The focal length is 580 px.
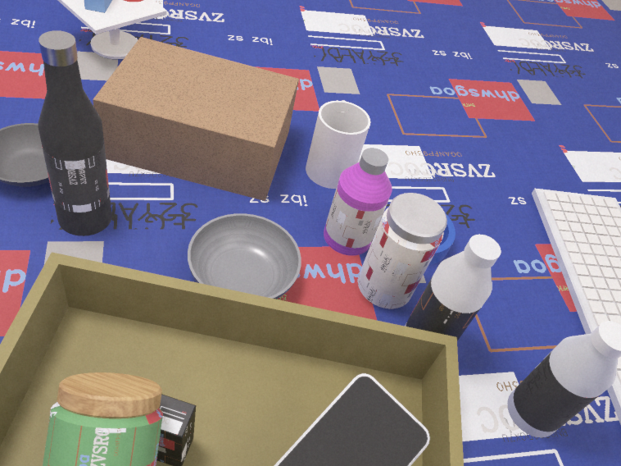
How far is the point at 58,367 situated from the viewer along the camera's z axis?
1.823ft

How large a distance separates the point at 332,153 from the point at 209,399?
1.129 feet

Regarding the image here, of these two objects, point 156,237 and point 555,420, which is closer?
point 555,420

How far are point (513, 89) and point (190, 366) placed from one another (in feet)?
2.546

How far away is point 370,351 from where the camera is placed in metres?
0.591

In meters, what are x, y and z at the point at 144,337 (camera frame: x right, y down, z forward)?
(-0.169, 0.106, 0.592)

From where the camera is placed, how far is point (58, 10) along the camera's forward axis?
0.952 meters

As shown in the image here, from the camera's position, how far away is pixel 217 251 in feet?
2.218

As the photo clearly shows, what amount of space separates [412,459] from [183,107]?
18.51 inches

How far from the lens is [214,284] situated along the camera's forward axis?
0.648m

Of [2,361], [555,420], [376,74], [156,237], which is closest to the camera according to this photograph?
[2,361]

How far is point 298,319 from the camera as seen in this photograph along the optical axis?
1.854ft

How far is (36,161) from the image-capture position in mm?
722

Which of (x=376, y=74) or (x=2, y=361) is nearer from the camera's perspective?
(x=2, y=361)

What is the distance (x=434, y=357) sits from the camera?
585mm

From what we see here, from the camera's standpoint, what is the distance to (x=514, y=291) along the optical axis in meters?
0.729

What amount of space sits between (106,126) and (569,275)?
2.000 ft

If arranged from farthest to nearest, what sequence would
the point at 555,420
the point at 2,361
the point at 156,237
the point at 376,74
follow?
the point at 376,74 → the point at 156,237 → the point at 555,420 → the point at 2,361

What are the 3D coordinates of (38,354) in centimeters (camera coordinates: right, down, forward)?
(-25.4, 11.3, 54.3)

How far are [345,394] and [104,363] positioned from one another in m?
0.249

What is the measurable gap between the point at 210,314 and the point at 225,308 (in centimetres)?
2.2

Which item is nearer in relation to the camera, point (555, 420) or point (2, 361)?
point (2, 361)

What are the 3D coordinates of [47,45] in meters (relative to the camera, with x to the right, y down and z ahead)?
(-0.228, -0.162, 0.506)
